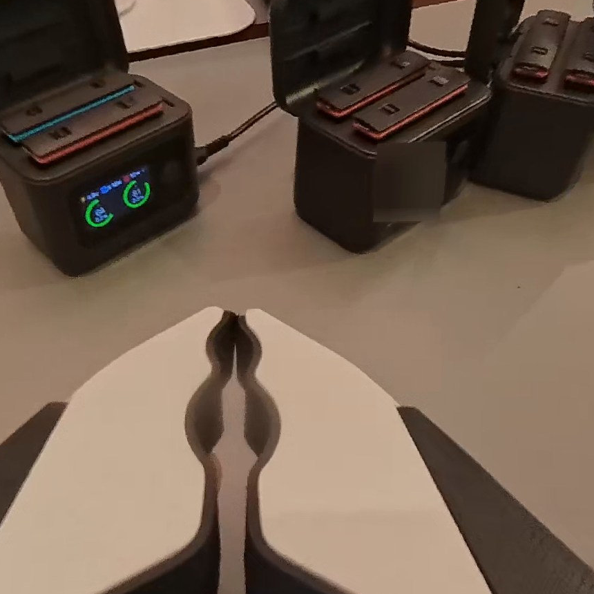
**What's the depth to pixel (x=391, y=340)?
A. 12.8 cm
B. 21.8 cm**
B

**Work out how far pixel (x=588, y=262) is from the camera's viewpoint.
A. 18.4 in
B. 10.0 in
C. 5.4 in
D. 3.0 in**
B

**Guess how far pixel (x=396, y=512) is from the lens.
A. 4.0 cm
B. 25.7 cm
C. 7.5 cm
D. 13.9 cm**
C

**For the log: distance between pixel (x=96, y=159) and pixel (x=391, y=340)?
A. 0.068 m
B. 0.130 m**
B

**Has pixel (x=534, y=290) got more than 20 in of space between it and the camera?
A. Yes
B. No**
B

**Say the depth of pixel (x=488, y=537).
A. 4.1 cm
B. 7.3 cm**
B

